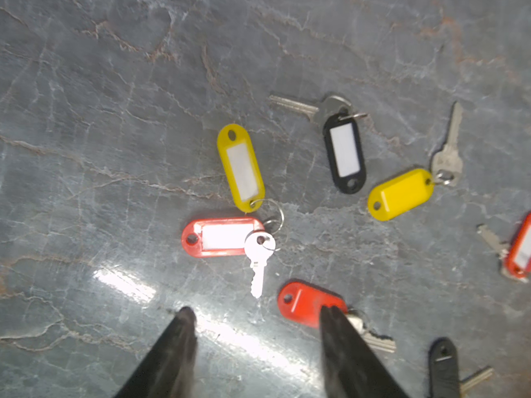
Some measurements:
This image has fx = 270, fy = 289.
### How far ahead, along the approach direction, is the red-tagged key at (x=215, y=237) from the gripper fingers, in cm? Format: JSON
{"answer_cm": 6.3}

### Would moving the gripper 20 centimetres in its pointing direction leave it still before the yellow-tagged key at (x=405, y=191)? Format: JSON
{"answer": false}

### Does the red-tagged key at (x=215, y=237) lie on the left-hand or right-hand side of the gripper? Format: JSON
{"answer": "left"}

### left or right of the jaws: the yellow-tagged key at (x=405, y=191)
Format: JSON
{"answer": "right"}

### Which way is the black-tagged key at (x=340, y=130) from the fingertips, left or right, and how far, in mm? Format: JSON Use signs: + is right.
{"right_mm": 51}

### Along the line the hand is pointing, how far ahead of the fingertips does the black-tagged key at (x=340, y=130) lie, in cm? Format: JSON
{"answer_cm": 9.7}

